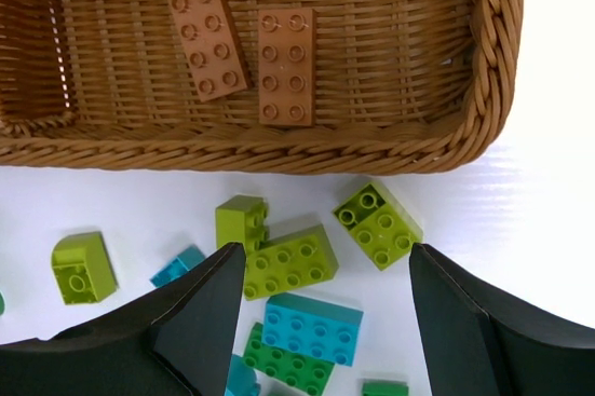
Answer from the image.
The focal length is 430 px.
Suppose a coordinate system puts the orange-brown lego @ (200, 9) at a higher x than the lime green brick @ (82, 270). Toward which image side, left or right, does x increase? right
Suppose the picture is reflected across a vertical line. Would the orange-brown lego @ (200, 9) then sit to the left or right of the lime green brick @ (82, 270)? left
